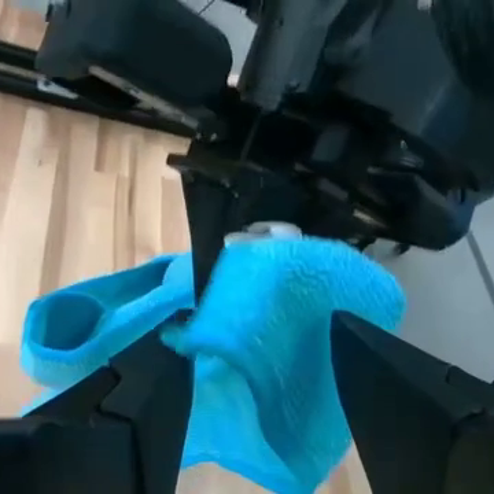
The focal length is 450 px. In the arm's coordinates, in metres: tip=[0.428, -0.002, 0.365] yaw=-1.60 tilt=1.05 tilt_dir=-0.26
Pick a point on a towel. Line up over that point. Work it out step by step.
Towel: pixel (269, 431)
Spot straight below the gripper: below the image
Offset right in the image ≈ 0.004 m
Offset up in the image ≈ -0.022 m (as if seen from straight overhead; perspective puts the point's pixel above the landing spot)
Image right, in the arm's axes = (cos(yaw), sin(yaw)) = (cos(-1.60), sin(-1.60)) = (-0.029, -1.000)
Image up, in the arm's axes = (-sin(yaw), cos(yaw)) = (1.000, -0.029)
Move = offset right × image right + offset up × image up = 0.004 × (-0.029, -1.000) + (-0.022) × (1.000, -0.029) = (-0.022, -0.003) m
Target = tip + move = (0.428, -0.002) + (-0.022, -0.003) = (0.406, -0.005) m
Length of the move = √((-0.022)² + (-0.003)²) = 0.022 m
Lined up already (within 0.02 m)? 0.022 ≥ 0.02, so no
